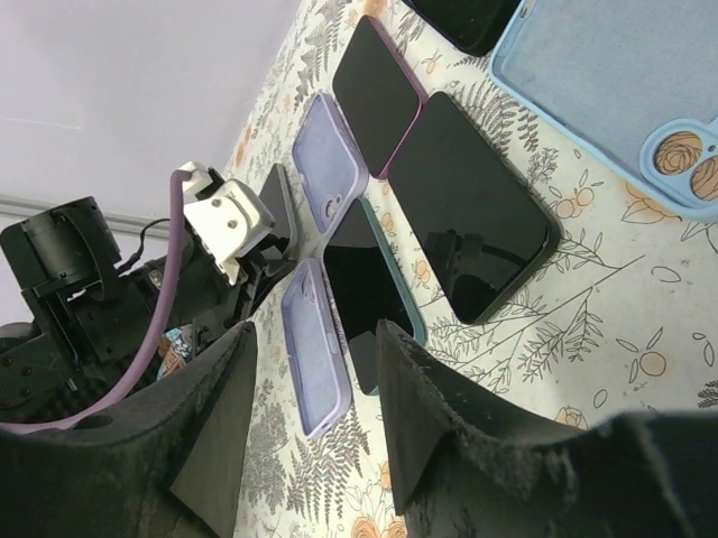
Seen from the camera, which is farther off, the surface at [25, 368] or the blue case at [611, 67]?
surface at [25, 368]
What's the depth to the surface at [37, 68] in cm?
62.4
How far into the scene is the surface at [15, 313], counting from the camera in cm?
77.5
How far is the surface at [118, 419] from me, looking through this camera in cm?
7.4
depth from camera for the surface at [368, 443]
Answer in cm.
34.0
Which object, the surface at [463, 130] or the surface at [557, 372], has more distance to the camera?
surface at [463, 130]
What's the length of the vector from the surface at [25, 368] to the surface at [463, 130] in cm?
32.2
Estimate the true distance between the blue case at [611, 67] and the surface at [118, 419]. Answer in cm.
23.1
